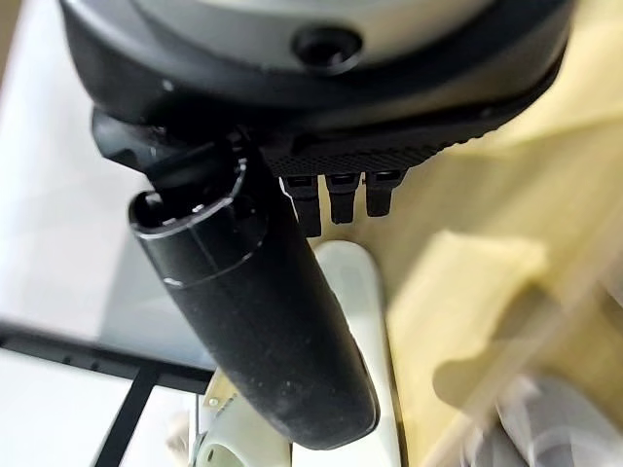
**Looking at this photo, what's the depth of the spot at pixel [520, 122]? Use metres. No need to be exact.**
0.15 m

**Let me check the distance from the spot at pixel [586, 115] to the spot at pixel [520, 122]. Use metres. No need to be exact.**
0.03 m

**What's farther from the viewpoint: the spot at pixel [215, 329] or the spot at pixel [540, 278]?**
the spot at pixel [540, 278]

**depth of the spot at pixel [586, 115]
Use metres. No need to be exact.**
0.12 m

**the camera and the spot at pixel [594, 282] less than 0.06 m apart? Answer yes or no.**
no

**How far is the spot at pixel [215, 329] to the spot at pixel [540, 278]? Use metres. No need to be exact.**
0.12 m

